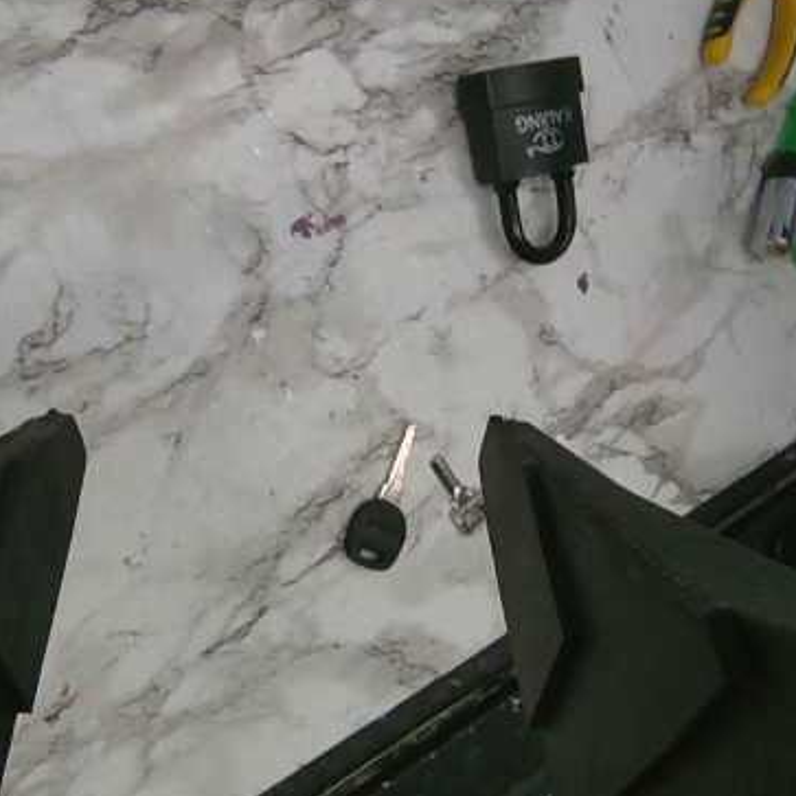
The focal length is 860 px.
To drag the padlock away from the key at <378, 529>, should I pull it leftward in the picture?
no
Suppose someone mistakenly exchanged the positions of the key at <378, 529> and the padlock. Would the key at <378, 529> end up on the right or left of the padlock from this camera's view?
right
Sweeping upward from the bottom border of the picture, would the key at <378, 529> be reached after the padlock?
no
